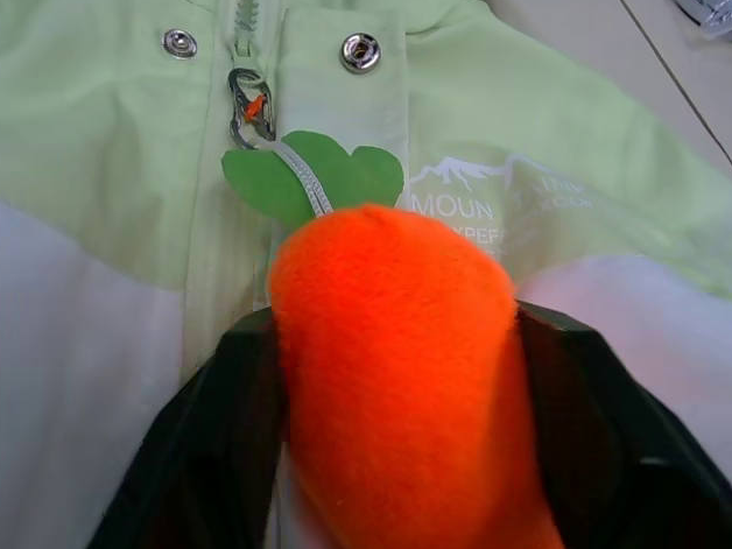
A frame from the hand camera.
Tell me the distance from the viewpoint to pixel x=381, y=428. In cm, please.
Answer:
The depth is 7.5 centimetres.
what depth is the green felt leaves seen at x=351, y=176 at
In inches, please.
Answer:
Around 4.8 inches.
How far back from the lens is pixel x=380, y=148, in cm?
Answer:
Roughly 14.6 centimetres from the viewpoint.
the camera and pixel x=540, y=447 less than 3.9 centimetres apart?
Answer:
No.
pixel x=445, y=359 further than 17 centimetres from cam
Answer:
No.
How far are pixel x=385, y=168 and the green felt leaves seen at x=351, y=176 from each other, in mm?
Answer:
Roughly 13 millimetres in a straight line.
